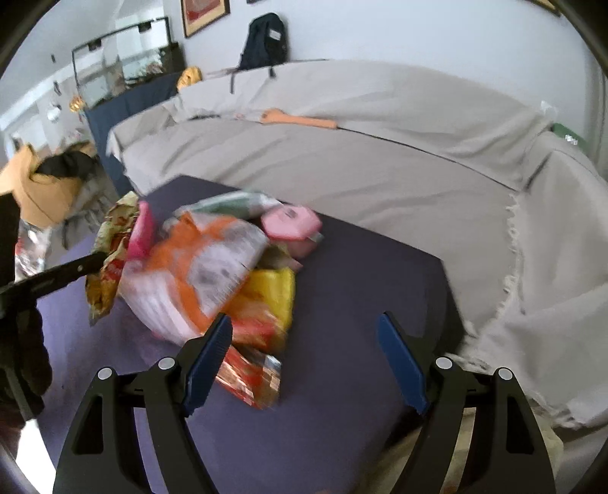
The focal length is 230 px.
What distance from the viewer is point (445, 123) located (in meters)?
0.55

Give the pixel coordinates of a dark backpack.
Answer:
(266, 39)

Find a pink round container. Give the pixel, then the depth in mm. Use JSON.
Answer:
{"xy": [292, 224], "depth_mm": 267}

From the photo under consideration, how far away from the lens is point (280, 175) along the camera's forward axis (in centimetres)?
50.7

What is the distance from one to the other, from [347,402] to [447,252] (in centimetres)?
27.8

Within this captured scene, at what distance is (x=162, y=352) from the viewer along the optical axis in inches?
7.42

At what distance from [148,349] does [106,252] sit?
113 mm

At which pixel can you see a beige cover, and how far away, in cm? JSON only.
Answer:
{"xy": [341, 159], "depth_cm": 54.6}

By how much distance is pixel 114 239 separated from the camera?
0.631ft

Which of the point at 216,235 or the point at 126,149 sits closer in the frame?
the point at 216,235

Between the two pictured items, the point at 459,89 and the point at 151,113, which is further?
the point at 151,113

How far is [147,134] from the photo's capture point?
1.34 metres

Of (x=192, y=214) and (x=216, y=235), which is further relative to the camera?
(x=192, y=214)

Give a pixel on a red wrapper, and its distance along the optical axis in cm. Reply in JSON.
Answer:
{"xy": [250, 376], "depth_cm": 15.4}

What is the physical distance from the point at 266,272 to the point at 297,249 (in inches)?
2.75

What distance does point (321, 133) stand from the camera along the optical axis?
2.319 feet

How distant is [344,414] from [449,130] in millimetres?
768

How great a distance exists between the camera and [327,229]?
31.6 centimetres

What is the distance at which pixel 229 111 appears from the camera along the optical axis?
1.14 metres

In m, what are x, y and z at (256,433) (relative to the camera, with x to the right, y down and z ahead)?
(-0.037, 0.137, 0.141)

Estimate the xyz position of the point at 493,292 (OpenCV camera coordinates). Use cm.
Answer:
(28.0, 5.5, 26.4)
